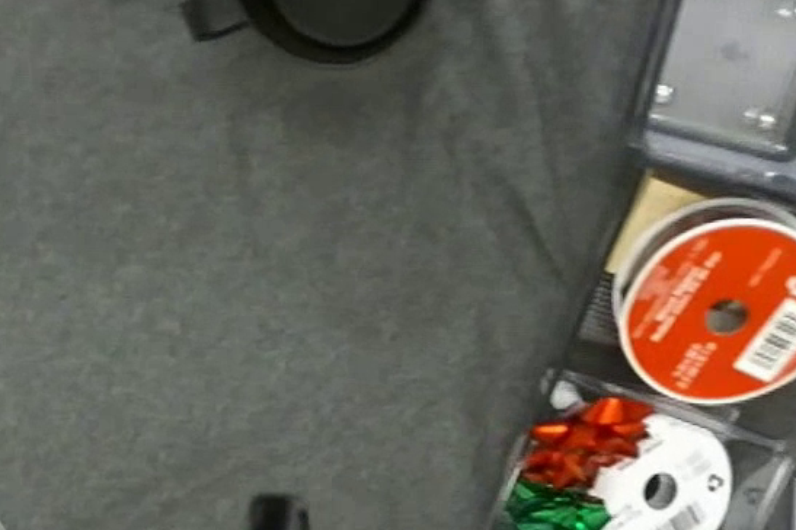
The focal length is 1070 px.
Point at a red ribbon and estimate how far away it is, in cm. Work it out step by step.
Location: (592, 438)
Edge pixels: (522, 472), (643, 421)
Apparent size = sqrt((643 - 522)**2 + (472 - 421)**2) = 131 px
True size ~ 6.8 cm
Depth = focal length * true size / apparent size = 1070 * 6.8 / 131 = 55.5 cm
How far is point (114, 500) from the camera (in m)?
0.596
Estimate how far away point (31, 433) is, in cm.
58.1
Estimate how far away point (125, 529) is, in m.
0.602
